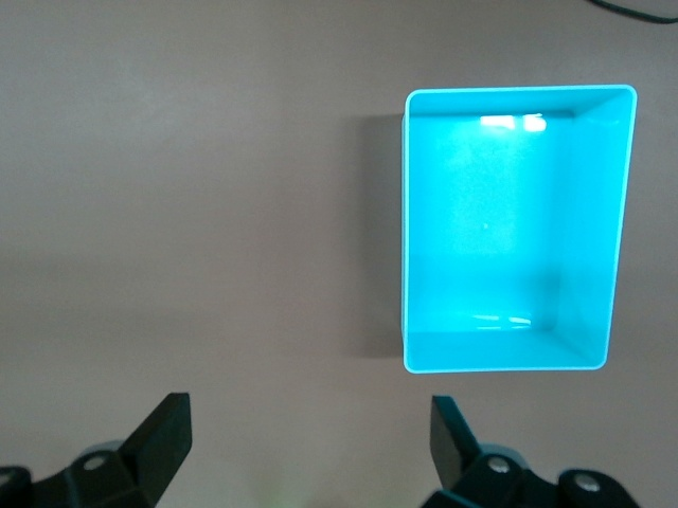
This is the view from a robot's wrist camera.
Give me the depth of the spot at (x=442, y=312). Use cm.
57.8 cm
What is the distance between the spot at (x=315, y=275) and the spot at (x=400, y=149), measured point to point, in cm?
20.4 cm
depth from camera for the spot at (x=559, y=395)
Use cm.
59.7 cm
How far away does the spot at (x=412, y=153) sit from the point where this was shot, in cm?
53.7 cm
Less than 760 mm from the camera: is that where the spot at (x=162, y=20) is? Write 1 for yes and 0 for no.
1
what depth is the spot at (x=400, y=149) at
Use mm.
534 mm
